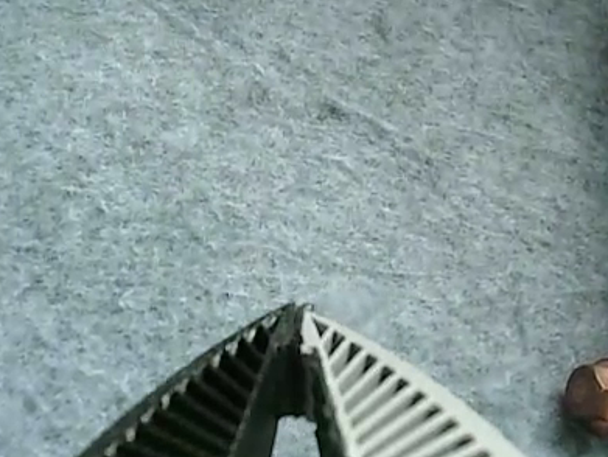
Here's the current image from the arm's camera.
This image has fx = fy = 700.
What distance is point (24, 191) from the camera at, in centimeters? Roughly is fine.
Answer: 18 cm
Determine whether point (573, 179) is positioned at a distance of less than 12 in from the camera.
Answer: yes
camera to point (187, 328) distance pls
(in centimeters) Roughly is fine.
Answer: 17 cm
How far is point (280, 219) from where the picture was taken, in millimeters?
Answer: 191 mm
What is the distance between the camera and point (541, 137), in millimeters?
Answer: 225 mm
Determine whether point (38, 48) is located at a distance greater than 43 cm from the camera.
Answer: no
